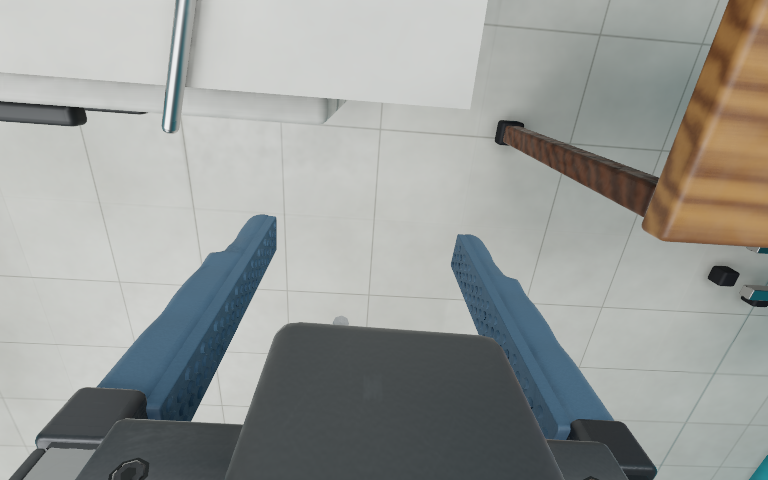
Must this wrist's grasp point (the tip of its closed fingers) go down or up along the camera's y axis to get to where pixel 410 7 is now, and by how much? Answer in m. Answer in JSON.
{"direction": "up", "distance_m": 0.122}

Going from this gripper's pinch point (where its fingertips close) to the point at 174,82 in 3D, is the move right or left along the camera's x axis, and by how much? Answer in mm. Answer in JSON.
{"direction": "left", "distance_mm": 104}

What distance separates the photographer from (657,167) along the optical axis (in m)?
1.20

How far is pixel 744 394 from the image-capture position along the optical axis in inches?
64.29

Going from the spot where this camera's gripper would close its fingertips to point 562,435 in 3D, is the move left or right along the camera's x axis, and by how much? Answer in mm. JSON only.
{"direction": "right", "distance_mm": 46}

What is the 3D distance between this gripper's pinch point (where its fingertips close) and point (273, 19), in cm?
13.0

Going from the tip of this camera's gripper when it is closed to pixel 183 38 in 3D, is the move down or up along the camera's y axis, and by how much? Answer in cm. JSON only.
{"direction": "up", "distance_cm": 10.4}

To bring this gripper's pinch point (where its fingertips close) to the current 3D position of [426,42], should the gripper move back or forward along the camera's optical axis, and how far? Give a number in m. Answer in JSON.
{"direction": "forward", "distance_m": 0.031}

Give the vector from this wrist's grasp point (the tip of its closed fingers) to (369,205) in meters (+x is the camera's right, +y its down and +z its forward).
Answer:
(-0.041, -0.116, 1.063)

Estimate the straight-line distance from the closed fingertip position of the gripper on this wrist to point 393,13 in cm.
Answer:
12.3

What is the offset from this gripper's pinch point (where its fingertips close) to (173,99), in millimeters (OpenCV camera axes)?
(-106, -77, 32)

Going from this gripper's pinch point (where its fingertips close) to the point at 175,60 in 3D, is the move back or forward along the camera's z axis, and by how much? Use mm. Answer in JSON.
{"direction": "forward", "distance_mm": 24}

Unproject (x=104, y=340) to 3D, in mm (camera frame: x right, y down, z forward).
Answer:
(-1088, 391, 1436)

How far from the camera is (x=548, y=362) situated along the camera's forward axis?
9.5cm

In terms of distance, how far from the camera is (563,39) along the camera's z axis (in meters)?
1.04

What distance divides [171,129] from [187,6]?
0.206 ft

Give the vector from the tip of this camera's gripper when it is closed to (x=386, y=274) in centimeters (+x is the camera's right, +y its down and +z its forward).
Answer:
(1.7, 12.5, 117.4)

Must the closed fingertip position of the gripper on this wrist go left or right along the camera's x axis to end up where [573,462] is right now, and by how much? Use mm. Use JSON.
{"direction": "right", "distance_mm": 38}
